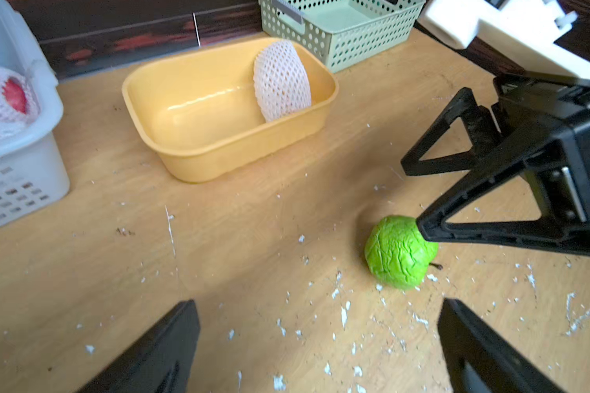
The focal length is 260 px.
gripper tip distance to the apple seen at (x=401, y=252) - 14.9 cm
